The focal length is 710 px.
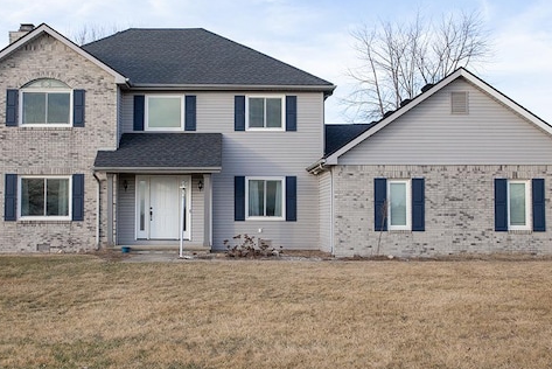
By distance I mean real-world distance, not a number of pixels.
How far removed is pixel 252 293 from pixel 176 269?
3401 millimetres

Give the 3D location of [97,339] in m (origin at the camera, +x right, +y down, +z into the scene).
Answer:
(-2.43, 2.11, 9.72)

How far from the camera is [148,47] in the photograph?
24.4m

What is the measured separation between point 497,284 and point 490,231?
602 centimetres

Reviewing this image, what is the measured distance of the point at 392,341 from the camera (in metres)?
9.41

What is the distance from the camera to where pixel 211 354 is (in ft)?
29.1

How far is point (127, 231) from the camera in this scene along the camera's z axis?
70.7ft

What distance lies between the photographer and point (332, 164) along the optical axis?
19408mm

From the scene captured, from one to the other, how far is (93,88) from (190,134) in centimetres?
324

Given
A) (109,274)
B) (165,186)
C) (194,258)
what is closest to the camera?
(109,274)

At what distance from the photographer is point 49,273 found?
15116 millimetres

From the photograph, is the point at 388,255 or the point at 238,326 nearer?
the point at 238,326

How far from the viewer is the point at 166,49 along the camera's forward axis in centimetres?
2422

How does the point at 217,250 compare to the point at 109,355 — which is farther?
the point at 217,250

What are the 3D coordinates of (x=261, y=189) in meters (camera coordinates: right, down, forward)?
(-0.44, 0.16, 22.29)

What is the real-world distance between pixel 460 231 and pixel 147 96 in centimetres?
1023

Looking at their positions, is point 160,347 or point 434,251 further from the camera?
point 434,251

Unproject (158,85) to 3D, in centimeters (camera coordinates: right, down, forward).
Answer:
(-362, -303, 2176)

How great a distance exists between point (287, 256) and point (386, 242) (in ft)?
9.07

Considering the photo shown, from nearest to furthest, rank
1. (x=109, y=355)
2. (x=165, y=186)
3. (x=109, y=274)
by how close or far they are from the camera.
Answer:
(x=109, y=355) < (x=109, y=274) < (x=165, y=186)

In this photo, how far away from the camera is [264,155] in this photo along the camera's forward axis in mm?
22218

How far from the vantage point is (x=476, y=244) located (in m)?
19.7

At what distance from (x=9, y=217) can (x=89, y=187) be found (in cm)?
245
